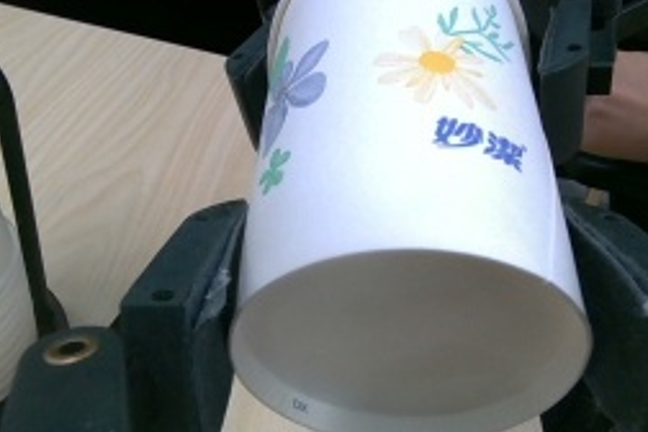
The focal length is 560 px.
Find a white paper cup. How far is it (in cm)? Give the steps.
Position in the image: (410, 338)
Opposite edges: (248, 219), (550, 155)
Size in the image = √((550 − 248)² + (219 − 155)²) = 309 px
Real size ≈ 4.8 cm
Depth = focal length × real size / size in the image = 560 × 4.8 / 309 = 8.7 cm
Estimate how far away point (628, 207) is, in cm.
41.6
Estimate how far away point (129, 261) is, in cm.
28.7
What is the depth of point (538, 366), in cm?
8.3
